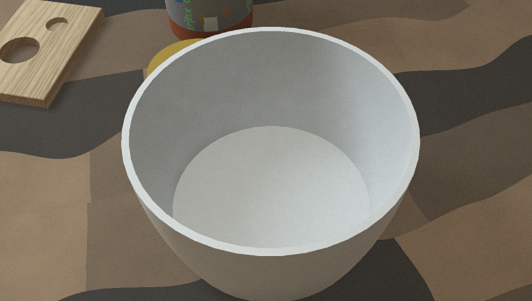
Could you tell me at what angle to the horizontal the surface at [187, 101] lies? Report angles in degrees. 82
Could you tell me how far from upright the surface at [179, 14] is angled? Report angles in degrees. 0
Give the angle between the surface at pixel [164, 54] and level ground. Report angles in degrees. 0
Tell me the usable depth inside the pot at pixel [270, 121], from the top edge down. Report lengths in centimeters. 7
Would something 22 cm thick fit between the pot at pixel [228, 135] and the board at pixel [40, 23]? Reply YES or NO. NO
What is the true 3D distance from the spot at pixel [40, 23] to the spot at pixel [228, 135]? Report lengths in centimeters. 18
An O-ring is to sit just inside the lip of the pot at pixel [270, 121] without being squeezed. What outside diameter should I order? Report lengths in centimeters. 13
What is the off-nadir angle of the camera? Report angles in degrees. 38
